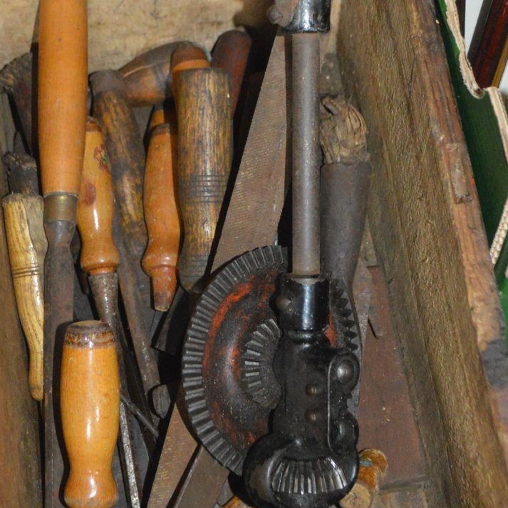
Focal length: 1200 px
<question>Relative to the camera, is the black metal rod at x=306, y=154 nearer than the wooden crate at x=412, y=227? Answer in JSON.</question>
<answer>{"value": true}</answer>
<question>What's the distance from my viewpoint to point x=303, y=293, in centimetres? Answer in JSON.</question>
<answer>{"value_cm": 63.5}</answer>
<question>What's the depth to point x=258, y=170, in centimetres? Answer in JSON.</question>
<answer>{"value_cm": 71.6}</answer>
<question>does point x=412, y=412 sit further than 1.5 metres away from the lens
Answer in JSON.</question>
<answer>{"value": false}</answer>
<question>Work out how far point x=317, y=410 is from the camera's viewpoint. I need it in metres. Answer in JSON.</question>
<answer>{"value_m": 0.626}</answer>
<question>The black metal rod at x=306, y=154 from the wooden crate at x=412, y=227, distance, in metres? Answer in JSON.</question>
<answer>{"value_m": 0.130}</answer>
